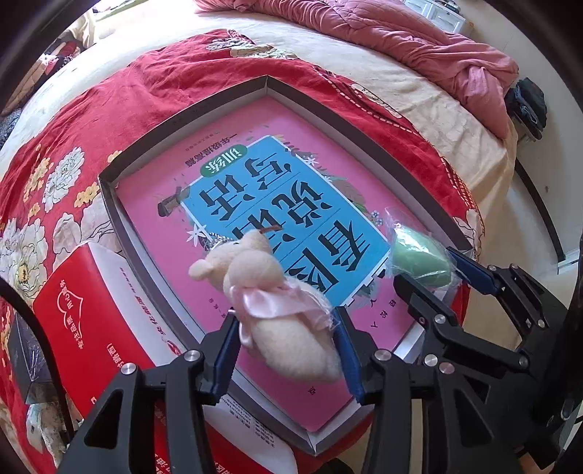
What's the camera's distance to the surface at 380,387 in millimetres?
65

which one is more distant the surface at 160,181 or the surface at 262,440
surface at 160,181

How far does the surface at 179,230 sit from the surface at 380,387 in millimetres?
180

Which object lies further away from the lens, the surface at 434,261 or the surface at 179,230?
surface at 179,230

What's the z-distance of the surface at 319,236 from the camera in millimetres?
184

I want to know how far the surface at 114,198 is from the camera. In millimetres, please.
165

